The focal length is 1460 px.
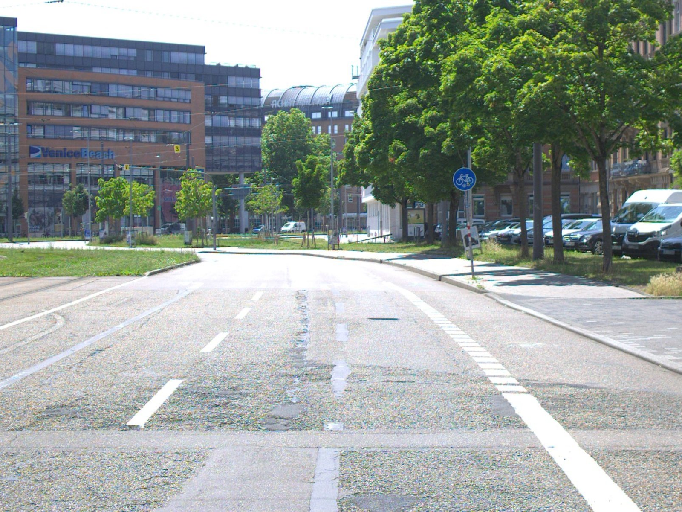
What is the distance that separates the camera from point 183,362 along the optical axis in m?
15.5

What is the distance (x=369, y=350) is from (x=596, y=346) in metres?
3.04

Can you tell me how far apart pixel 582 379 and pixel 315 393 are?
294 centimetres

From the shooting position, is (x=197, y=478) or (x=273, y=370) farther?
(x=273, y=370)

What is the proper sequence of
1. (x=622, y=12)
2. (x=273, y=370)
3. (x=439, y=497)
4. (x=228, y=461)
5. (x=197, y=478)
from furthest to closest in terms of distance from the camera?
(x=622, y=12) → (x=273, y=370) → (x=228, y=461) → (x=197, y=478) → (x=439, y=497)

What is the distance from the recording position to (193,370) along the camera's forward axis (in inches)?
574

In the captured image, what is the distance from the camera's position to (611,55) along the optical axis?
35.8 m

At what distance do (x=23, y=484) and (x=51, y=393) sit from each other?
4.54 metres

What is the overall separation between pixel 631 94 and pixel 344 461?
3505 centimetres

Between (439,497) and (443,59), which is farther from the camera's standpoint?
(443,59)

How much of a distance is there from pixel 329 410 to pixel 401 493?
3490mm

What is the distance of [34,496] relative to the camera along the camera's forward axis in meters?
8.11

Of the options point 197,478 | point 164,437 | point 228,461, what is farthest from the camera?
point 164,437

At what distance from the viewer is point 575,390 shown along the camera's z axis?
13532mm

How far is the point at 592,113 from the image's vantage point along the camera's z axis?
119ft

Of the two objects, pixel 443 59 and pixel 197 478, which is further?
pixel 443 59

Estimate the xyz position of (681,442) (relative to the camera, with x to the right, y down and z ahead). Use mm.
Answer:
(2444, 1324, 10460)

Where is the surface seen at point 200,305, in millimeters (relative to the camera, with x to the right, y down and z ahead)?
(-2434, 852, 25321)

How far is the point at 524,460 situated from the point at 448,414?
234cm

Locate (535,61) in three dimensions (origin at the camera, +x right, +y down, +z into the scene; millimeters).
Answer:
(5031, -4994, 37780)

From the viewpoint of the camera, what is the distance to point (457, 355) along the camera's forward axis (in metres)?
16.6

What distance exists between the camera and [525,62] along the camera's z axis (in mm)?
38198

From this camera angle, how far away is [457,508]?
26.0 feet
